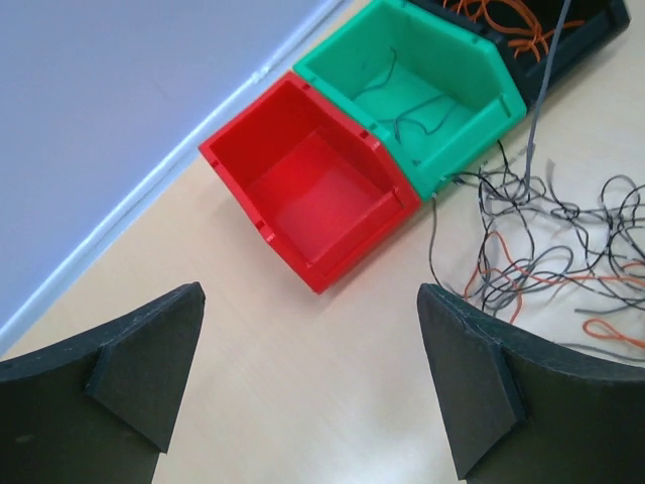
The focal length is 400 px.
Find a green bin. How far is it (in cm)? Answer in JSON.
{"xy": [421, 81], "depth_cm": 41.9}
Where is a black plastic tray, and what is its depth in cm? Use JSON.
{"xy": [606, 17], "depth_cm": 33.3}
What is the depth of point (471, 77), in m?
0.349
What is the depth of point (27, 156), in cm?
40.6
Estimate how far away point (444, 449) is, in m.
0.282
